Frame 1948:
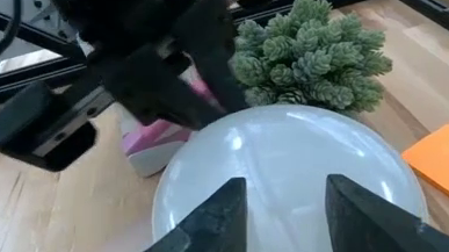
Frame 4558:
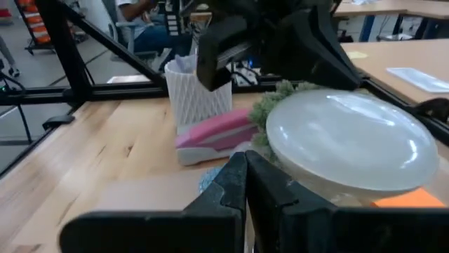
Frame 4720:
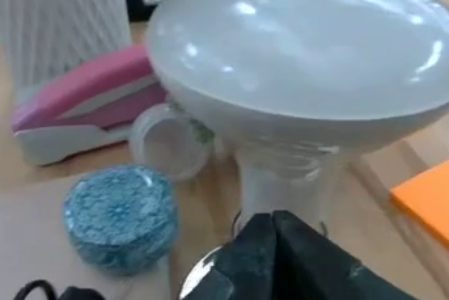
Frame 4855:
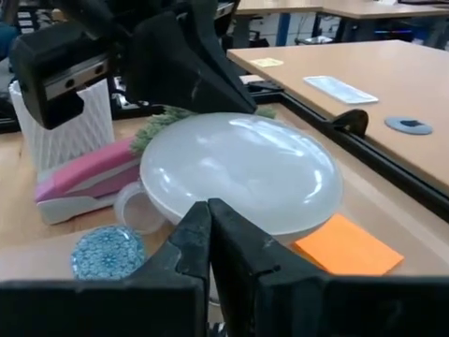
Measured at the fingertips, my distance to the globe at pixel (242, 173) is 4cm.
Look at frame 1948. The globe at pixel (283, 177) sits 3cm from the gripper's fingertips.
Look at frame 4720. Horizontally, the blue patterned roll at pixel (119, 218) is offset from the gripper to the left.
